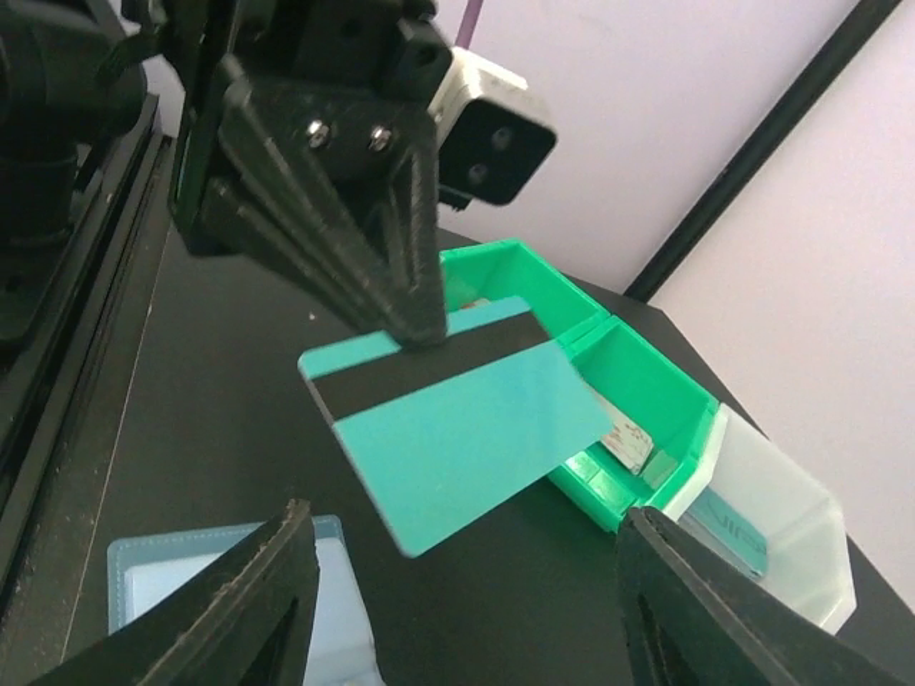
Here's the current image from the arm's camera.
Would a block dropped immediately to the image-left of the teal credit card at pixel x=449, y=428 crowd the space between the teal credit card at pixel x=449, y=428 and the white credit card at pixel x=631, y=443?

no

To touch the teal credit card at pixel x=449, y=428, would the camera have to travel farther than the white credit card at pixel x=631, y=443 is from it?

no

Using a heat-style depth colormap where near is light and far is dark, would the teal credit card at pixel x=449, y=428 or the white credit card at pixel x=631, y=443 be the darker patch? Answer the white credit card at pixel x=631, y=443 or the teal credit card at pixel x=449, y=428.

the white credit card

To push the white credit card at pixel x=631, y=443 off the nearer of the photo's left and right edges, which side of it do I poke, right or left?

left

